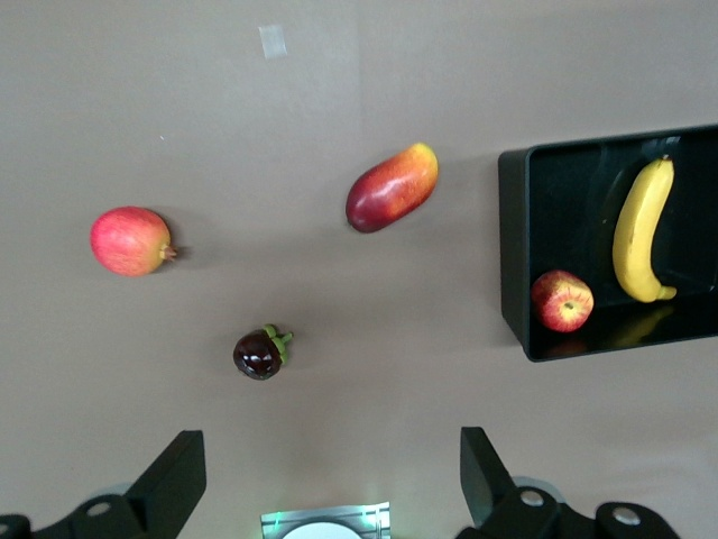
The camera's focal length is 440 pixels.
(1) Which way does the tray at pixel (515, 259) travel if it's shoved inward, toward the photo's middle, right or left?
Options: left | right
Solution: left
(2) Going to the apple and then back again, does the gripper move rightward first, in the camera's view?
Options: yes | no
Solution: yes
